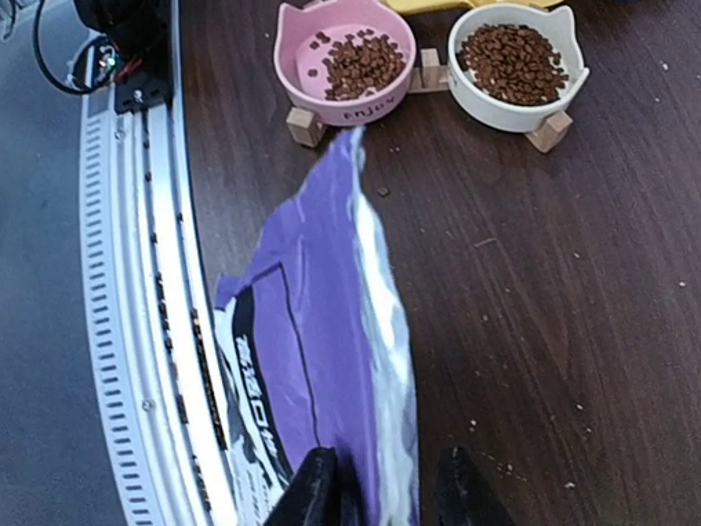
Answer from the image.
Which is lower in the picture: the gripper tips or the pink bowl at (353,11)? the gripper tips
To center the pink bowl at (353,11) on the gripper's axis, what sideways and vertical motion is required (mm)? 29 left; 98 up
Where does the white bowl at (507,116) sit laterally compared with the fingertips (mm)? 105 right
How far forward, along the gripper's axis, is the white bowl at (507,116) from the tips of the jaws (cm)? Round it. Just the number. 33
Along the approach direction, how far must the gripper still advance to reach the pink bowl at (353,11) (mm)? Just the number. 409
